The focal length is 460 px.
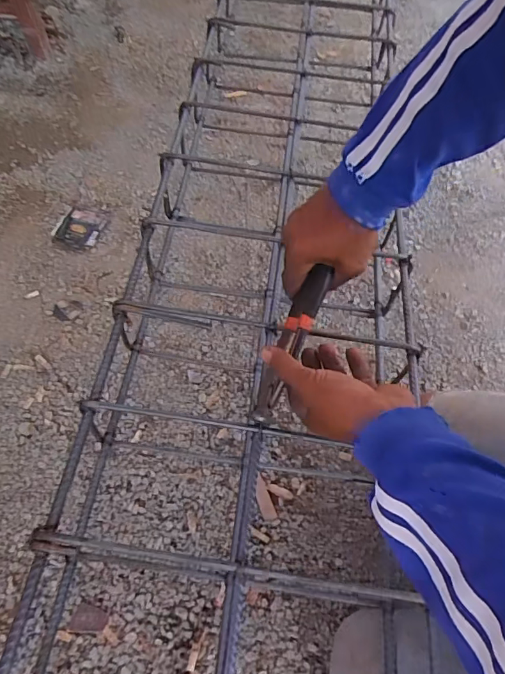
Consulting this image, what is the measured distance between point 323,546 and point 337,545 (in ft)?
0.067

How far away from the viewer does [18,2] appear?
104.0 centimetres

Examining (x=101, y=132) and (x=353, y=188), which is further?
(x=101, y=132)

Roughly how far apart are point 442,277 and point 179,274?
20.03 inches

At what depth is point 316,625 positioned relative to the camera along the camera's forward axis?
0.591 meters

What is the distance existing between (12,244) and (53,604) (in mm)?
643

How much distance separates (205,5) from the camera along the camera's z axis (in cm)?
138.4

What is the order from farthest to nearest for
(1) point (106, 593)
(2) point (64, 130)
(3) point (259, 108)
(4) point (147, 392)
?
(3) point (259, 108), (2) point (64, 130), (4) point (147, 392), (1) point (106, 593)

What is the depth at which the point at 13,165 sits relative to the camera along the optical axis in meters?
1.010

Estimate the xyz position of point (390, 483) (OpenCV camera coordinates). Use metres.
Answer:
(0.091, 0.097, 0.307)

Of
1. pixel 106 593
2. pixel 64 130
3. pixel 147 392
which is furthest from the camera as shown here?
pixel 64 130

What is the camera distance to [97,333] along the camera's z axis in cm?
81.7

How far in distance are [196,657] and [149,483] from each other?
0.226 m

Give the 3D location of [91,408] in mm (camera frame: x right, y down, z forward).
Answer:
(-155, 68, 443)

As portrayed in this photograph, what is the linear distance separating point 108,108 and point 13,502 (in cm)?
91.9

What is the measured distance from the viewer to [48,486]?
0.678 metres

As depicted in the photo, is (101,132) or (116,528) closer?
(116,528)

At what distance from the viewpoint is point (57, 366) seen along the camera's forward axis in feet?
2.537

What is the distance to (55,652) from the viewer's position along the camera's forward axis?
0.573 meters

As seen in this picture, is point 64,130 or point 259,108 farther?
point 259,108

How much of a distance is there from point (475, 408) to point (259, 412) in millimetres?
291

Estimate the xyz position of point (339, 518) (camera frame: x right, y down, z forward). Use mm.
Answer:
(125, 259, 662)

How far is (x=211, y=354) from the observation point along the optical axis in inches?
31.41
